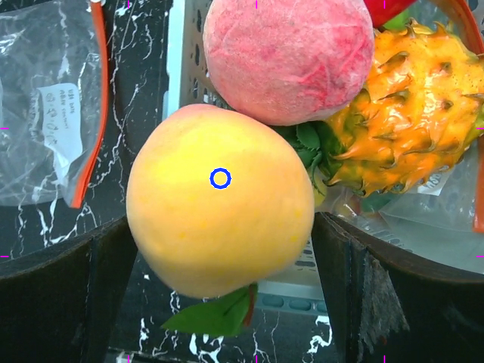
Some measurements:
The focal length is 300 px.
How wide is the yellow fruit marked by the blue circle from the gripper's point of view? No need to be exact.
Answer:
~68 millimetres
